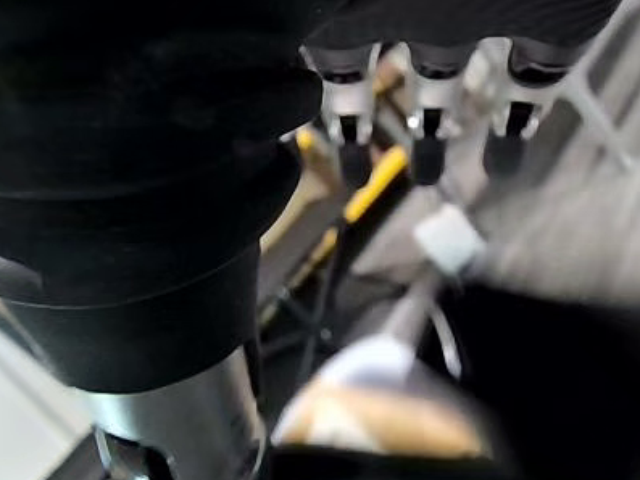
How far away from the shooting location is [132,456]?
0.078m

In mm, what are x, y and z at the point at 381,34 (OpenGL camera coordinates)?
(11, 36, -84)

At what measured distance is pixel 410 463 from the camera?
0.461 ft

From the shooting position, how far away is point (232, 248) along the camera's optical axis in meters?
0.065

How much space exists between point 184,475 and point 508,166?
12.4 cm

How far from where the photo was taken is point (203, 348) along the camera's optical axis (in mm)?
73

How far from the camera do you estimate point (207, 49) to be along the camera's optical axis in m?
0.052

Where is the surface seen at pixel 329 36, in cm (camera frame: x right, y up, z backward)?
(0.2, 3.7, -8.8)

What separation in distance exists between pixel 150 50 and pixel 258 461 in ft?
0.269

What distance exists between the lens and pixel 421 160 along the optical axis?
0.161m

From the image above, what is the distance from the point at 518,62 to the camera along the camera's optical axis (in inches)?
4.45

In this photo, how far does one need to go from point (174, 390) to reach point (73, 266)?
26 millimetres

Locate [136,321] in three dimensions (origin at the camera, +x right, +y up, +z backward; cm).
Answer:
(-2.4, -1.1, -6.6)

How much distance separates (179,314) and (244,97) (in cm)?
3.0

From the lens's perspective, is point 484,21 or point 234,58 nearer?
point 234,58

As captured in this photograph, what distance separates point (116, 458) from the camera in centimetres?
7.9

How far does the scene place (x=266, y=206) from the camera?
67 mm

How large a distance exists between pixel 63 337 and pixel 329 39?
0.212 ft

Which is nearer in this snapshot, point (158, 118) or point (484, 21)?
point (158, 118)

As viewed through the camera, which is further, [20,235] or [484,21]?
[484,21]

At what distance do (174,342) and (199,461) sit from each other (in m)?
0.027
